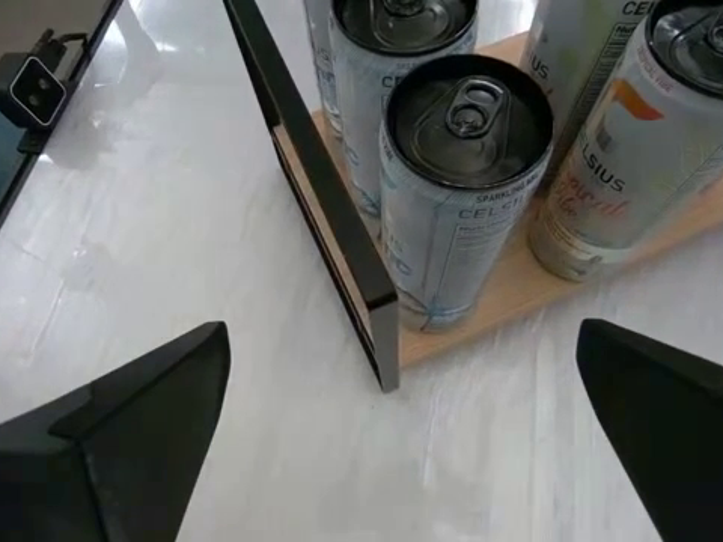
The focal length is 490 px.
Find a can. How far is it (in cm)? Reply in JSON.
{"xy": [716, 70], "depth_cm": 16.2}
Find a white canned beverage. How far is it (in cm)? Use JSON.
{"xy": [392, 35], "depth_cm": 17.6}
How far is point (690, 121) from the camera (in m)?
0.17
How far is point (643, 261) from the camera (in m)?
0.34
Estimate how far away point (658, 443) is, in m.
0.09
